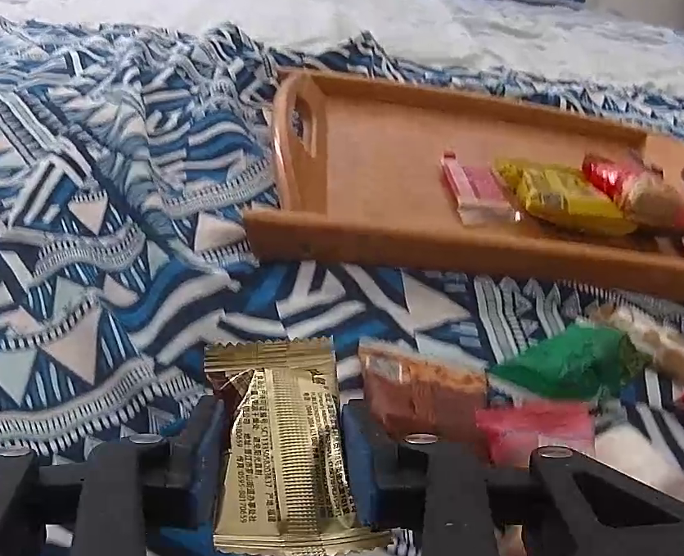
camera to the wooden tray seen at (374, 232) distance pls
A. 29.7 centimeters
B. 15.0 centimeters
A
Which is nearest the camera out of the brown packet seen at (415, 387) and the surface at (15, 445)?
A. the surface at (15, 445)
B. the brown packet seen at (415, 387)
A
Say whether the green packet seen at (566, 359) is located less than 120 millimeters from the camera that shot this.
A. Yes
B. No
B
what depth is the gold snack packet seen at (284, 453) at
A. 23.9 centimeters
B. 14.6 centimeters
B
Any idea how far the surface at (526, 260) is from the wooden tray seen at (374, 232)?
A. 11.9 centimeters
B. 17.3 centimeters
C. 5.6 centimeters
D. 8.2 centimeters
D
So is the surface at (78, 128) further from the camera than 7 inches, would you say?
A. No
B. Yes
B
